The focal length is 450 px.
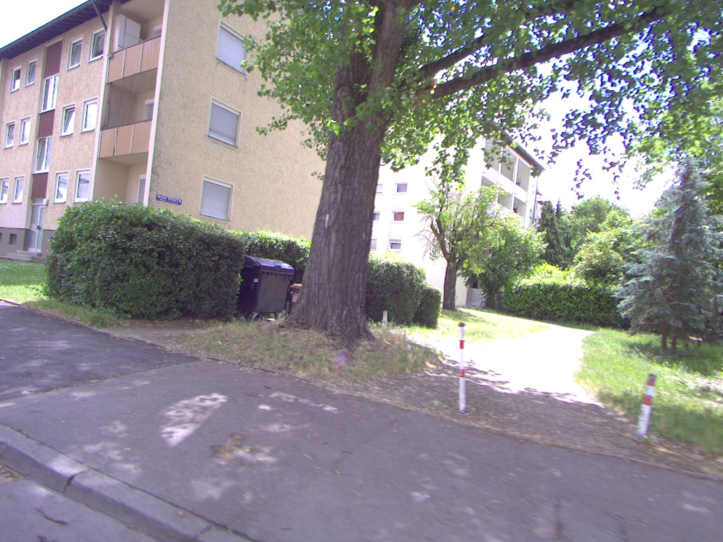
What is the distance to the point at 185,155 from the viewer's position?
15548mm

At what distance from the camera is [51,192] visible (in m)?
19.2

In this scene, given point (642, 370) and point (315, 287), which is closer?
point (315, 287)

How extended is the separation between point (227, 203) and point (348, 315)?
11.8 meters

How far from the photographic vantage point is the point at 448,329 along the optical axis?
47.3ft

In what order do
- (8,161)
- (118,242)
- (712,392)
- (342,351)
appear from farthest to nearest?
1. (8,161)
2. (712,392)
3. (118,242)
4. (342,351)

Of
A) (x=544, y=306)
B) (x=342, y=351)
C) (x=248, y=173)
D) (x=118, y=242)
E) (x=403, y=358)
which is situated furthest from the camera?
(x=544, y=306)

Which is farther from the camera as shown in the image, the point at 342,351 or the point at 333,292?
the point at 333,292

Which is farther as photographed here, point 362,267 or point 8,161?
point 8,161

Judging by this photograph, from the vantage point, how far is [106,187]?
17001 millimetres

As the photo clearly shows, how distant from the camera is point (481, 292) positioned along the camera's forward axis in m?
36.3

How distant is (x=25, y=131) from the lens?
859 inches

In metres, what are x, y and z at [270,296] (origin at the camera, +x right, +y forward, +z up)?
(-2.17, 10.52, -0.57)

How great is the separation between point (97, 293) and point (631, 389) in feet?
30.0

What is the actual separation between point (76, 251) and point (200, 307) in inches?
93.1

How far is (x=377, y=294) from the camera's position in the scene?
1302 centimetres

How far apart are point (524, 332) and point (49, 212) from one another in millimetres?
20471

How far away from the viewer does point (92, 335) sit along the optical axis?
670 cm

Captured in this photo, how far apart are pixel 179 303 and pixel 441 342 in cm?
604

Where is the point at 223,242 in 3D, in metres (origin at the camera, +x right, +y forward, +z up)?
(-2.81, 9.04, 0.56)

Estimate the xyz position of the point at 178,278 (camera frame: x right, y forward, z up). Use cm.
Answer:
(-351, 849, -14)

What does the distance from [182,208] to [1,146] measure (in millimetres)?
15115

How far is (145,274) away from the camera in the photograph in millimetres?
7982
